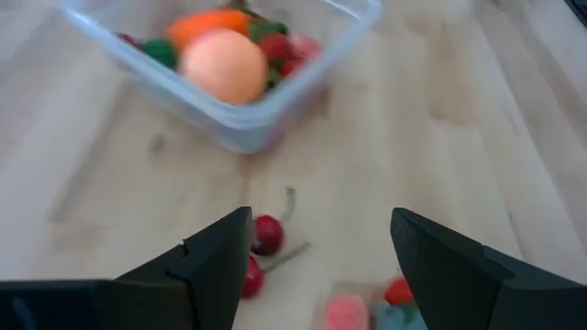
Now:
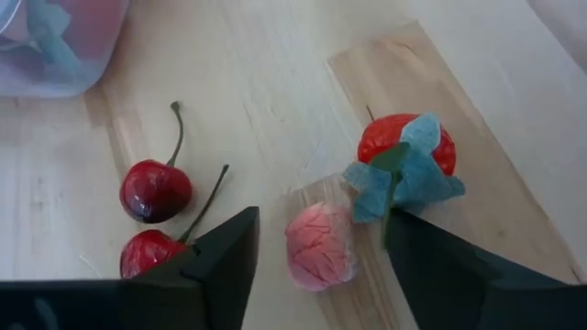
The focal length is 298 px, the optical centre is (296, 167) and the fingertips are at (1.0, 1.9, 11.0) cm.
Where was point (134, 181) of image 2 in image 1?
[258, 226]
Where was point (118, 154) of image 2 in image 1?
[243, 197]
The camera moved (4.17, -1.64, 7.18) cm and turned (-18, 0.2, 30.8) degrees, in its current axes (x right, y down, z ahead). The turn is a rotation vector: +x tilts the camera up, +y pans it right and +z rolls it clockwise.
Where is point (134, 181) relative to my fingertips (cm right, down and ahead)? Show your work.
Match in image 1: (258, 226)
Lens distortion: small
With the camera's turn undone = (258, 226) rotated by (18, -0.2, -30.8) degrees = (268, 147)
Shift in x = 268 - 134 = 134 px
Pixels from centre = 268 - 296 = -28 px
Depth = (focal length · move right - pixels from centre · move ahead) / shift = (298 · 4.17 - (-28) · 7.18) / 134 = (1242.66 - (-201.04)) / 134 = 1443.7 / 134 = 10.8 cm
Right of the camera = (x - centre x) · depth / focal length = (134 - 296) · 10.8 / 298 = -5.9 cm
Down from the camera = (y - centre y) · depth / focal length = (181 - 167) · 10.8 / 298 = 0.5 cm
From the fingertips = (right, down, depth) - fingertips = (-5.9, 0.5, 10.8) - (1.0, 1.9, 11.0) = (-6.9, -1.4, -0.2) cm
Between the fingers? no
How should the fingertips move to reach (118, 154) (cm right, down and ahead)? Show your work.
Match in image 1: (243, 197)
Lens distortion: small
With the camera's turn undone = (243, 197) rotated by (18, -0.2, -30.8) degrees = (240, 131)
Shift in x = 240 - 118 = 122 px
Pixels from centre = 240 - 296 = -56 px
Depth = (focal length · move right - pixels from centre · move ahead) / shift = (298 · 4.17 - (-56) · 7.18) / 122 = (1242.66 - (-402.08)) / 122 = 1644.74 / 122 = 13.5 cm
Right of the camera = (x - centre x) · depth / focal length = (118 - 296) · 13.5 / 298 = -8.1 cm
Down from the camera = (y - centre y) · depth / focal length = (154 - 167) · 13.5 / 298 = -0.6 cm
From the fingertips = (right, down, depth) - fingertips = (-8.1, -0.6, 13.5) - (1.0, 1.9, 11.0) = (-9.1, -2.5, 2.5) cm
Between the fingers? no
